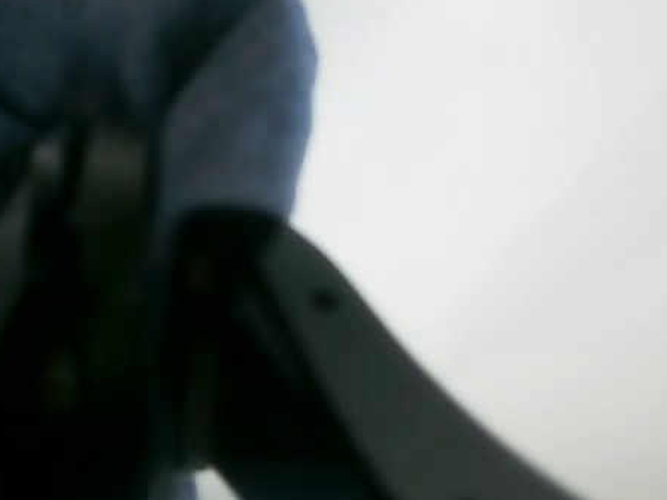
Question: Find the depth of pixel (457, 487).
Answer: 0.07m

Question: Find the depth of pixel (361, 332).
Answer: 0.08m

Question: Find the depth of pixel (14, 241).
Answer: 0.09m

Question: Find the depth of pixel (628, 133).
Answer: 0.44m

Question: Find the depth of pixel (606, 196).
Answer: 0.46m

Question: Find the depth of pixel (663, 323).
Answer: 0.51m

